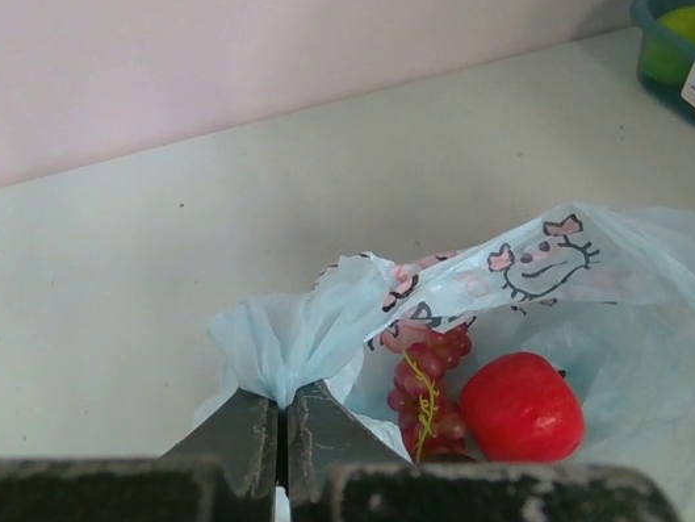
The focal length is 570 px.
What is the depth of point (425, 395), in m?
0.393
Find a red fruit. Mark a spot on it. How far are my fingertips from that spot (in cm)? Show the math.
Where the fingertips would meet: at (286, 365), depth ≈ 14.9 cm
Red fruit: at (523, 413), depth ≈ 35.6 cm
Forward = object depth − fingertip depth = 35.6 − 14.9 = 20.7 cm
Right of the fingertips ≈ 14.7 cm
Down from the fingertips ≈ 5.7 cm
Distance = √(forward² + right² + down²) = √(20.7² + 14.7² + 5.7²) = 26.0 cm
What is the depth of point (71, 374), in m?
0.502
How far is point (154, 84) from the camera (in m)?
0.622
